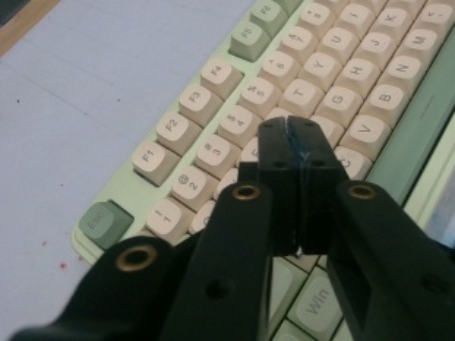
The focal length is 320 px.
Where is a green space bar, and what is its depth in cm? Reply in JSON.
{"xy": [405, 152], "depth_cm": 13.4}
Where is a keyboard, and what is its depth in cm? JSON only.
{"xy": [378, 62], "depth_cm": 15.8}
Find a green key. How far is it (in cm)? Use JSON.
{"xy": [106, 220], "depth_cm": 14.6}
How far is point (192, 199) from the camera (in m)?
0.14
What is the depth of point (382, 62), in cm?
15.8
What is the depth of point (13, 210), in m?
0.21
